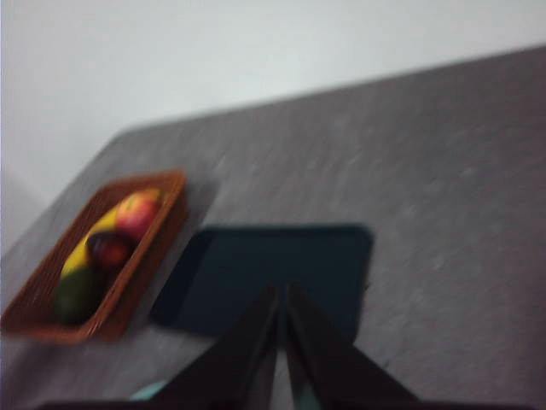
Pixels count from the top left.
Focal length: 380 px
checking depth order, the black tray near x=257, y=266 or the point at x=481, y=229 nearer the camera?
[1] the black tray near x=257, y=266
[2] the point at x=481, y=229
[2]
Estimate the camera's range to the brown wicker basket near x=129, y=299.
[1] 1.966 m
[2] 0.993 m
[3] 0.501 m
[3]
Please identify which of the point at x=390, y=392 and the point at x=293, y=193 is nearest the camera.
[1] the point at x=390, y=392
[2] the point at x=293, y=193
[1]
